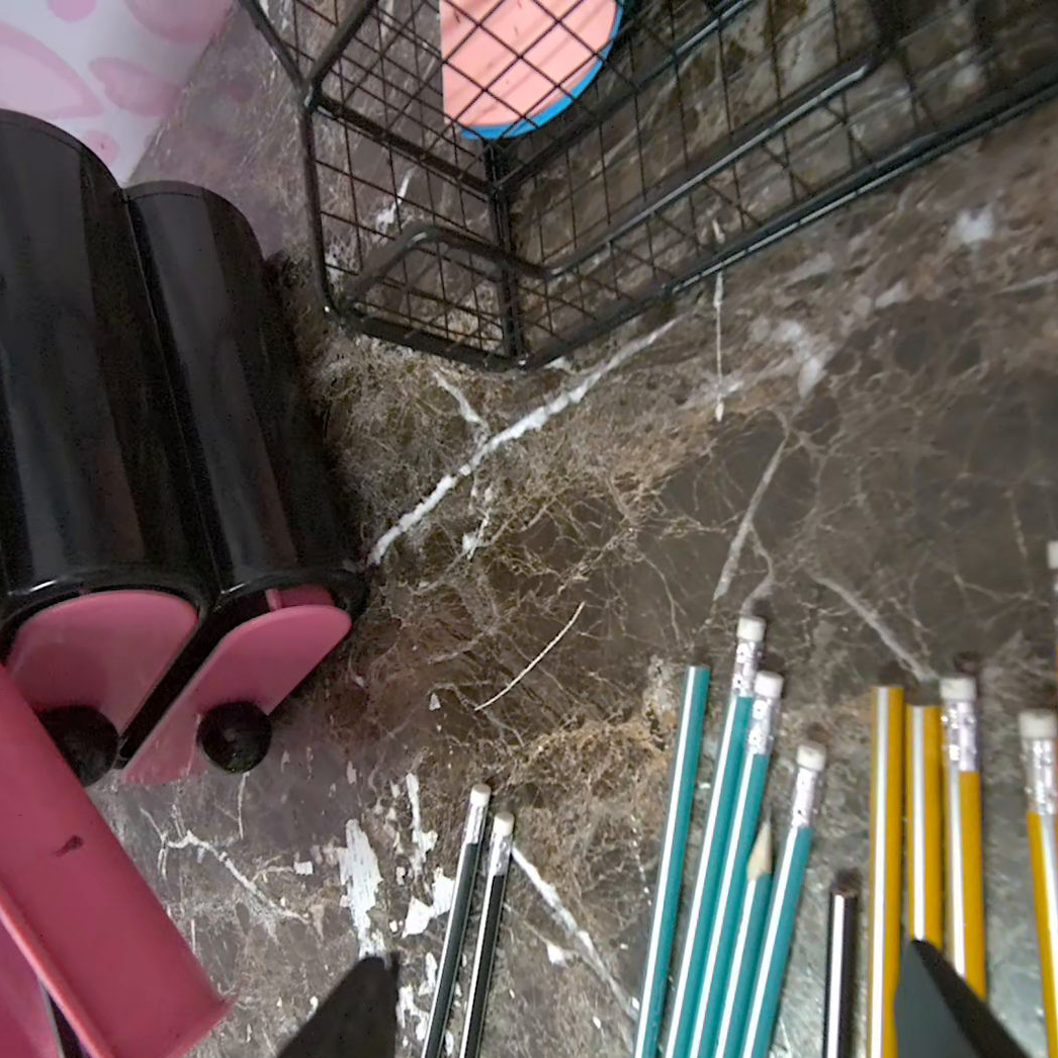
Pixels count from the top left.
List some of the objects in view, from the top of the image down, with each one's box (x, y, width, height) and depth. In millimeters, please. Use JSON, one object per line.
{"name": "pink blue round object", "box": [440, 0, 182, 140], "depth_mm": 185}
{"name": "yellow pencil", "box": [940, 677, 47, 321], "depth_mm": 151}

